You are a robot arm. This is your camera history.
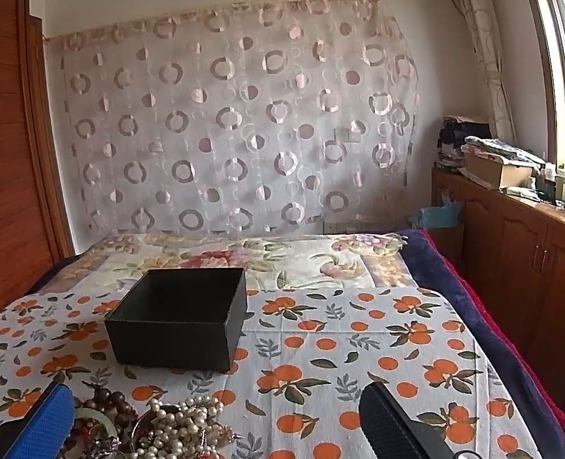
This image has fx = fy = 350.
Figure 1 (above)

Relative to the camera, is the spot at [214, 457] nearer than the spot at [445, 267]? yes
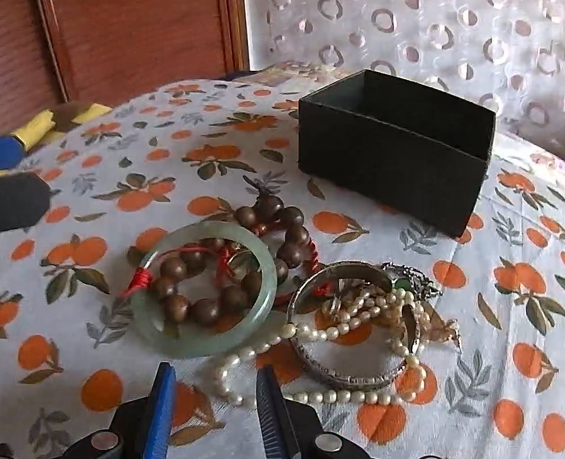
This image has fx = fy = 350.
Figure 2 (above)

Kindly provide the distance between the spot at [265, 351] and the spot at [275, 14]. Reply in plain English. I'd say 234.8 centimetres.
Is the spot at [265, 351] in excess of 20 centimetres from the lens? no
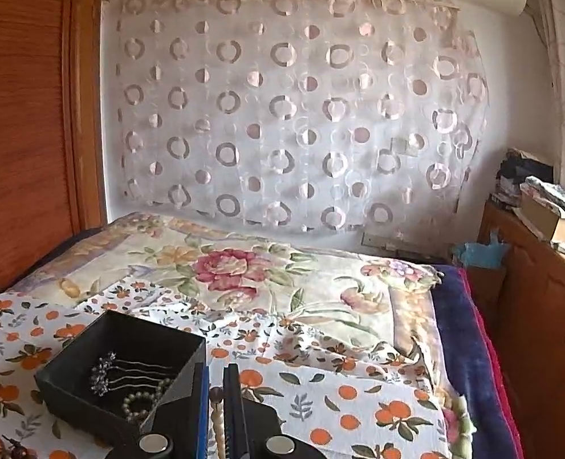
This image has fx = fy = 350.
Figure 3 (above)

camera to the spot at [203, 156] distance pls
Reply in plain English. 214.0 centimetres.
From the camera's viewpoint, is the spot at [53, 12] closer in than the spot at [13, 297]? no
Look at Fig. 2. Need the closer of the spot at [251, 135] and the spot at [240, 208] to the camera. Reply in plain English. The spot at [240, 208], I think.
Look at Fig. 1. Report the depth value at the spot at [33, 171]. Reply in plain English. The depth is 115.2 centimetres.
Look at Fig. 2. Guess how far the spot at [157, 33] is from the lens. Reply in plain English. Around 94.3 centimetres.
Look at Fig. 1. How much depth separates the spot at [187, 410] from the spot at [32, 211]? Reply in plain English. 89.6 centimetres farther.
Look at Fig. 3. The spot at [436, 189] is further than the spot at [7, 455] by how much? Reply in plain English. 176.2 centimetres, approximately.
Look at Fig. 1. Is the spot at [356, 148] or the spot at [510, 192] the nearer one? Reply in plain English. The spot at [510, 192] is nearer the lens.
